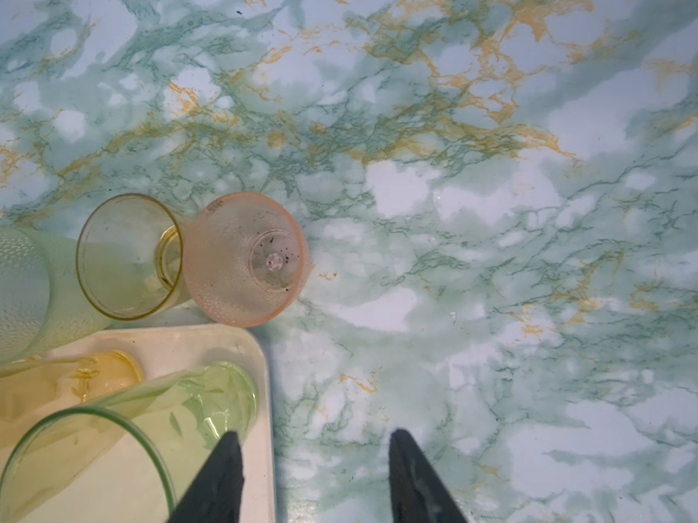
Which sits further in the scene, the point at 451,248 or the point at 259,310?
the point at 451,248

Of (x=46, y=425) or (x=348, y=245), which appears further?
(x=348, y=245)

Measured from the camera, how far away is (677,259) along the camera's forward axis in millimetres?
285

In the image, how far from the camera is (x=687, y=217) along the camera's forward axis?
286 mm

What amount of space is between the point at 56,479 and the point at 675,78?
1.455ft

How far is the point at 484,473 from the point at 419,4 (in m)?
0.329

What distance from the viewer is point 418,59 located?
0.968 feet

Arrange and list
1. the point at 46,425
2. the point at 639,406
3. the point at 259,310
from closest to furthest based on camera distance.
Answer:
the point at 46,425 → the point at 259,310 → the point at 639,406

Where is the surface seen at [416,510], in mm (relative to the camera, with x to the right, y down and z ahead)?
(12, 44, 77)

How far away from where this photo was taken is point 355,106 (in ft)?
0.967

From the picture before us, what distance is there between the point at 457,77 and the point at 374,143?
0.255ft

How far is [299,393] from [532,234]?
0.201 metres

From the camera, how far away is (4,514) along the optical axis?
14.8 cm

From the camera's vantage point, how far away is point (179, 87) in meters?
0.299

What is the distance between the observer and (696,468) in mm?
280

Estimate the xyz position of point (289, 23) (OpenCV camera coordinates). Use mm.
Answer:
(-50, -186, 299)

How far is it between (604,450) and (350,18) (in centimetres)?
34.5

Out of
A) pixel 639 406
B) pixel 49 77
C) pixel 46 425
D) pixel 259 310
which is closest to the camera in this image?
pixel 46 425

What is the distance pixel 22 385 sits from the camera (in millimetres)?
188

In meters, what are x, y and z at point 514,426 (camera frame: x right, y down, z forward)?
(0.111, 0.105, 0.283)

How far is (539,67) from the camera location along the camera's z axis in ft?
0.960

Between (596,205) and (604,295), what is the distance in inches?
2.33
